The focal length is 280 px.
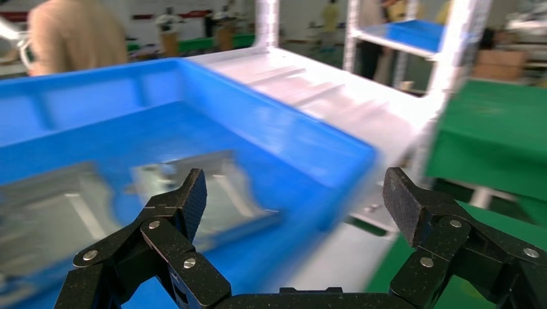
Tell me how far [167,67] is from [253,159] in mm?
208

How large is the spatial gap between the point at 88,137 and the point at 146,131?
69mm

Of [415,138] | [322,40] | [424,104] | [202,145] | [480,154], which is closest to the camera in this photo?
[202,145]

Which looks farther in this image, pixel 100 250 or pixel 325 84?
pixel 325 84

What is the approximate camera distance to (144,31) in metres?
4.18

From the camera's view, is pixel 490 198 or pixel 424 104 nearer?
pixel 424 104

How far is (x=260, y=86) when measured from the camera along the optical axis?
625 millimetres

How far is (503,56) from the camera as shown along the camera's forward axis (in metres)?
2.59

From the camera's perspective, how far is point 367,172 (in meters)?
0.28

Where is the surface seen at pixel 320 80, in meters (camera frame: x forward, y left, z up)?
(0.691, -0.113, 0.191)

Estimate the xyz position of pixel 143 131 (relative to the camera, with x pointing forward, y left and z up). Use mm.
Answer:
(375, 175, 35)

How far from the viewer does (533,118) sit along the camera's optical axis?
1333mm

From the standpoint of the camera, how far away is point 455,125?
1.28 meters

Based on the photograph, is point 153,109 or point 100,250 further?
point 153,109

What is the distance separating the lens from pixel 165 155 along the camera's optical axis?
0.34 metres

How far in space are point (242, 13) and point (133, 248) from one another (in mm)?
5239

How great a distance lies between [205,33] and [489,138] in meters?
4.42

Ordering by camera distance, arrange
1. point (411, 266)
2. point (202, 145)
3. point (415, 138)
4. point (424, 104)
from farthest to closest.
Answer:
point (424, 104) > point (415, 138) > point (202, 145) > point (411, 266)

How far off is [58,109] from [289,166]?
29.6cm

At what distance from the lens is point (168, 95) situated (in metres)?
0.44

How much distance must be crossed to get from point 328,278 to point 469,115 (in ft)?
3.90

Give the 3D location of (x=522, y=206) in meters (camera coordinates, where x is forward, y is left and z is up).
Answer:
(1.235, -1.104, -0.218)

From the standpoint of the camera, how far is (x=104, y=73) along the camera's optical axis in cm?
36.8
